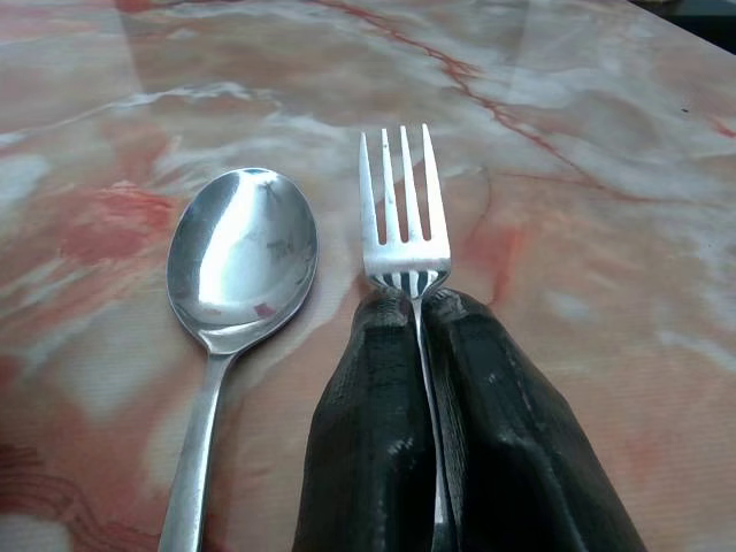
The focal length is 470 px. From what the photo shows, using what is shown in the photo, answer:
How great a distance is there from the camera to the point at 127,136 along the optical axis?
189 mm

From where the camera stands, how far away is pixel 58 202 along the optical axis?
6.09 inches

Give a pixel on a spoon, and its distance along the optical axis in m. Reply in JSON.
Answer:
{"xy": [236, 276], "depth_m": 0.107}

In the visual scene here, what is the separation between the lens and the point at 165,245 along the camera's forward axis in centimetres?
13.9

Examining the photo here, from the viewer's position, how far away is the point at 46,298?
0.403 ft

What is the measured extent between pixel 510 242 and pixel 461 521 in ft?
0.305

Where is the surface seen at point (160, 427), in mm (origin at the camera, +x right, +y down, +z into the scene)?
(-43, 33, 97)

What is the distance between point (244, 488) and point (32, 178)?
0.144 metres

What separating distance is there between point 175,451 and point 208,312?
0.097ft

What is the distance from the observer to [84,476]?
0.291ft

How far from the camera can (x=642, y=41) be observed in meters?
0.303

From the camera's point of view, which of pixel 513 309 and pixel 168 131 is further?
pixel 168 131

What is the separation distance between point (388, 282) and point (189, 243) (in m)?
0.053

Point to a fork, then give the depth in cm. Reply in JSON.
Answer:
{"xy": [405, 254], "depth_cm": 13.1}

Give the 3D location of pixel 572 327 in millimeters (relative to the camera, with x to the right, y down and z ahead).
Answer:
(55, 16, 121)

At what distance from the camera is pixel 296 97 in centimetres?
22.0

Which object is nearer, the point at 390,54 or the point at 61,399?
the point at 61,399

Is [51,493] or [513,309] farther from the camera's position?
[513,309]

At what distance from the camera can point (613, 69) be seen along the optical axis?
26.3cm
